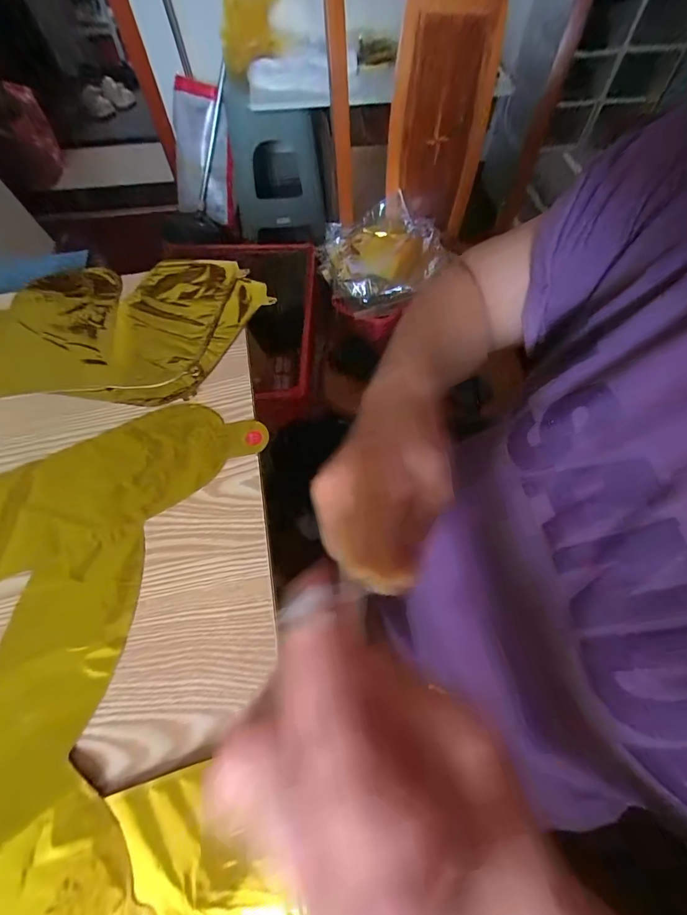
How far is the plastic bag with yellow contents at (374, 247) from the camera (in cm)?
80.6
